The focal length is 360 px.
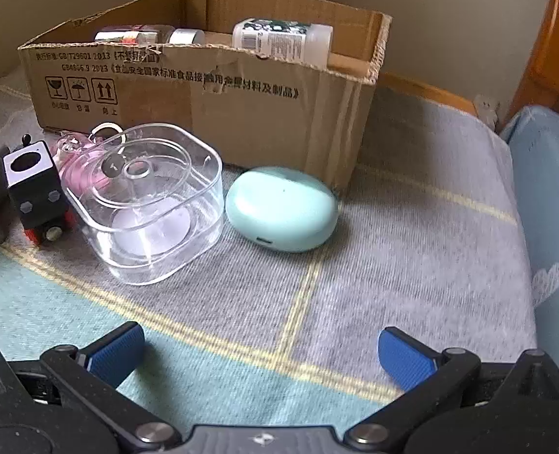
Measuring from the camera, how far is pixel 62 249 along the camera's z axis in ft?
0.571

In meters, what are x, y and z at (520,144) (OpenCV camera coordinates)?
(0.621, -0.219, 0.768)

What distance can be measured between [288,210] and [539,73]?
0.961 metres

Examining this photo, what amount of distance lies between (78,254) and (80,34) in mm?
211

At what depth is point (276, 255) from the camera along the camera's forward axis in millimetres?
188

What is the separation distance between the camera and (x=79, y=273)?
0.544ft

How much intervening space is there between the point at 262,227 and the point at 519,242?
18.5cm

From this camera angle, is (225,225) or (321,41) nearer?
(225,225)

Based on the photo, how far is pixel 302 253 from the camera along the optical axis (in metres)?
0.190

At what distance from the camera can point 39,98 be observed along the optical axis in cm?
22.4

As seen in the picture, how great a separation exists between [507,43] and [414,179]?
1006 millimetres

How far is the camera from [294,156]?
206mm

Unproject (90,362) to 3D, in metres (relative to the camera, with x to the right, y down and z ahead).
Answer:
(-0.052, 0.037, 0.085)

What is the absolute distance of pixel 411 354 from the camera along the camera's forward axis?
113 millimetres

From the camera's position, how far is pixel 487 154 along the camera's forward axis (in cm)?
29.6

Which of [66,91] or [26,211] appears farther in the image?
[66,91]

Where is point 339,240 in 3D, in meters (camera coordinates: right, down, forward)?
(0.033, 0.007, 0.199)

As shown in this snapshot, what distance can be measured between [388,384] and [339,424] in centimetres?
2.9

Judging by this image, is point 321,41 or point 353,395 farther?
point 321,41

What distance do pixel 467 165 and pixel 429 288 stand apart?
0.147m

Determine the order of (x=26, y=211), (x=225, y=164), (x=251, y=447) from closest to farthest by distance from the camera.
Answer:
1. (x=251, y=447)
2. (x=26, y=211)
3. (x=225, y=164)

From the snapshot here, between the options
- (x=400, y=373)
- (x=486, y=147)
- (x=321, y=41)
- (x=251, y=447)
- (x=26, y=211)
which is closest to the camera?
(x=251, y=447)

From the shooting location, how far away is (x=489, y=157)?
0.293m
